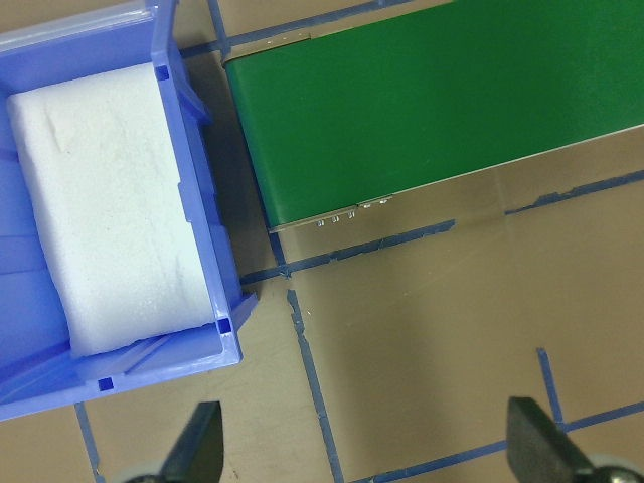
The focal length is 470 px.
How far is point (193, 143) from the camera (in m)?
0.406
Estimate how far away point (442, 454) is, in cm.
49.3
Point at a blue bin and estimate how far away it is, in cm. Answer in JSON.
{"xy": [131, 34], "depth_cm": 40.7}
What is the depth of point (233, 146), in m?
0.480
